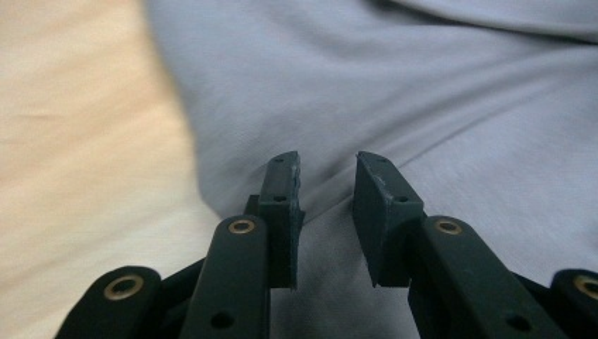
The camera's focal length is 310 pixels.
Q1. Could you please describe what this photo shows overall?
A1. A dark two-fingered gripper reaches in from the bottom of the view, with its jaws apart and nothing held between them. Beyond it, a wrinkled bluish-grey cloth lies over much of a pale wooden surface, which shows on the left.

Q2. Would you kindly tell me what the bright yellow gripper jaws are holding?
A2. The jaws are black, and hold nothing.

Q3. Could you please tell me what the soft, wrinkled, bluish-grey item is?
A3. A piece of cloth.

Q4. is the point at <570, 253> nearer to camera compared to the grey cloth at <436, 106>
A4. yep

